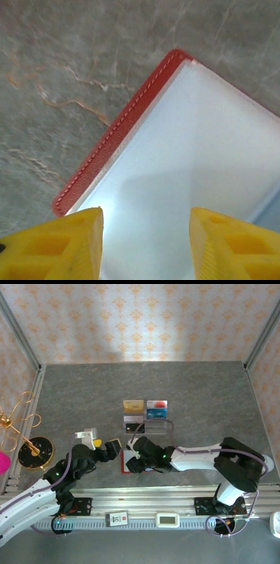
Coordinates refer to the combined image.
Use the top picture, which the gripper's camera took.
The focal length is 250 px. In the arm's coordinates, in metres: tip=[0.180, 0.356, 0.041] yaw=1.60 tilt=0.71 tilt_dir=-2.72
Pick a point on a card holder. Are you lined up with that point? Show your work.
Card holder: at (112, 143)
Where the gripper would land if it went straight down: (159, 213)
Error right in the picture ≈ -0.024 m
Error up in the picture ≈ 0.033 m
Picture right, in the arm's axes = (cos(yaw), sin(yaw)) = (cos(1.60), sin(1.60)) = (-0.029, 1.000)
Picture up, in the arm's axes = (-sin(yaw), cos(yaw)) = (-1.000, -0.029)
Move = error right · picture right + error up · picture up = -0.024 · (-0.029, 1.000) + 0.033 · (-1.000, -0.029) = (-0.032, -0.025) m
Goal = tip + move = (0.180, 0.356) + (-0.032, -0.025) = (0.148, 0.331) m
Distance to move = √((-0.032)² + (-0.025)²) = 0.041 m
Lined up (within 0.02 m)? 0.041 ≥ 0.02, so no
